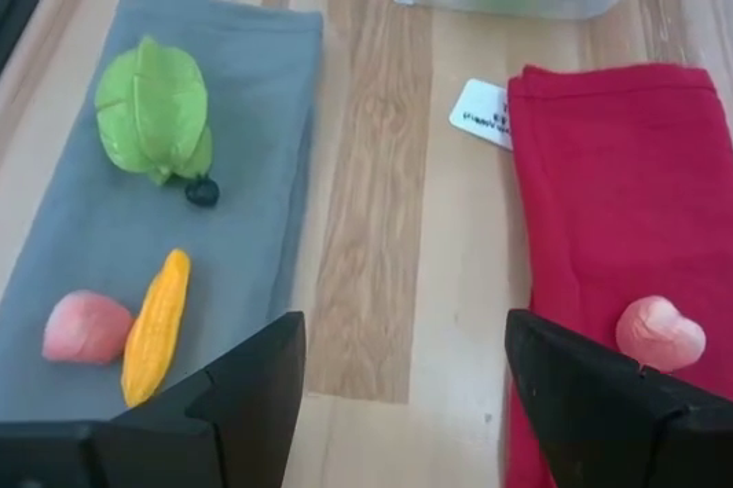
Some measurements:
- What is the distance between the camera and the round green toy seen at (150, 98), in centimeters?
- 18.9 cm
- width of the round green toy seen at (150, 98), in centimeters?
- 4.7 cm
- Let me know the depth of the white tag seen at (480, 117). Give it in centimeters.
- 24.5 cm
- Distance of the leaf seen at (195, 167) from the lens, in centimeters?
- 20.5 cm
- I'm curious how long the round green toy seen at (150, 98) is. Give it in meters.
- 0.067 m
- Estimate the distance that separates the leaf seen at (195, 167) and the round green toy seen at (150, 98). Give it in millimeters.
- 34 mm
